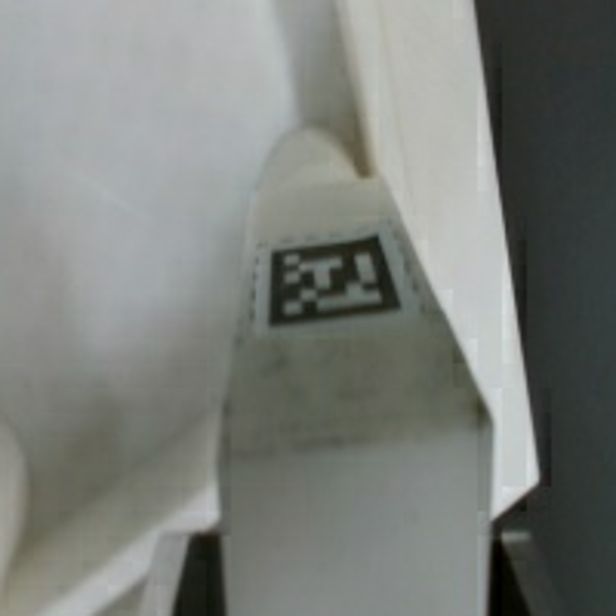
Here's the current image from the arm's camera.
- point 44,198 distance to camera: 13.9 centimetres
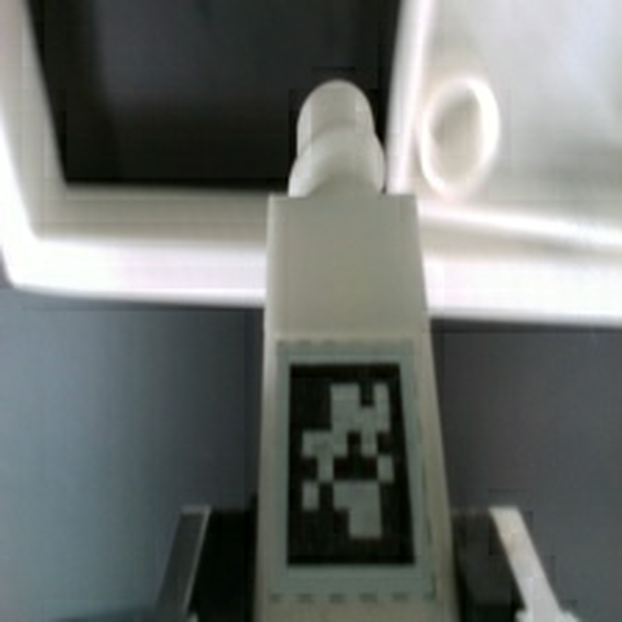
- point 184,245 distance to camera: 21.9 centimetres
